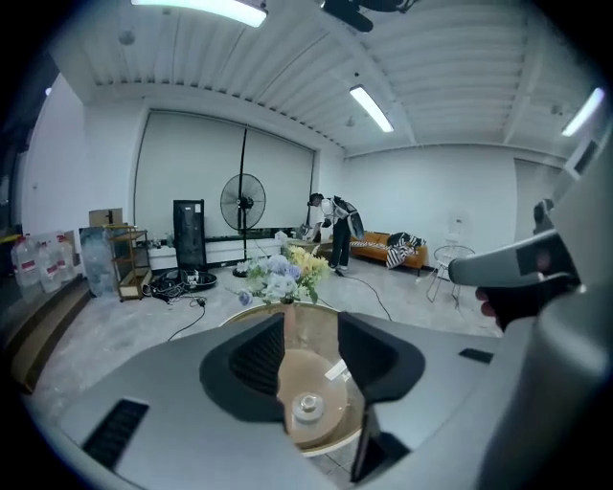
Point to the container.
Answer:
(307, 407)

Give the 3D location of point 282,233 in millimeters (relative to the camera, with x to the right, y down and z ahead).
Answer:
(-544, -218, 2952)

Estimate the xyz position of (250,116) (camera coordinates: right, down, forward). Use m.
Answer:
(-0.977, -2.155, 1.870)

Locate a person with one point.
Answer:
(335,225)

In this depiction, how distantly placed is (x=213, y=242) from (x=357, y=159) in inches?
150.67

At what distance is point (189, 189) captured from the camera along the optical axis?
174.6cm

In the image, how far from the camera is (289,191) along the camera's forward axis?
2985 mm

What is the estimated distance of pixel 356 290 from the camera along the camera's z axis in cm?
171.0

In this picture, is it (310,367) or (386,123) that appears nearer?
(310,367)

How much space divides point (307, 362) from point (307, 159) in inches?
141.95

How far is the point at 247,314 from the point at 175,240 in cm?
155.1

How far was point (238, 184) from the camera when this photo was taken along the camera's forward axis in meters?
1.818

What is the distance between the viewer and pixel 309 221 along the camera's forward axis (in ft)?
11.456

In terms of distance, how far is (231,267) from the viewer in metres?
2.154

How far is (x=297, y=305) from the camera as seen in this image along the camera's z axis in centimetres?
65.6

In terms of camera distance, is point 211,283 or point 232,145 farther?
point 232,145

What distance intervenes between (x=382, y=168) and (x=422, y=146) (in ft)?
3.407

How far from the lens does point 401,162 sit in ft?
8.633

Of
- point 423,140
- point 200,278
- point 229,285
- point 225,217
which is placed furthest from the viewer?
point 423,140
